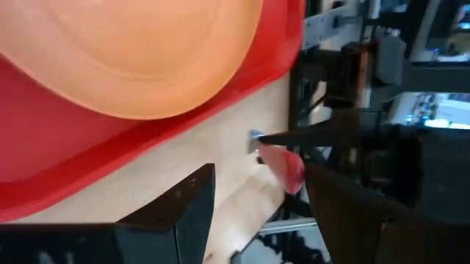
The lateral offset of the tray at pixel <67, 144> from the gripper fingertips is 0.145 metres left.
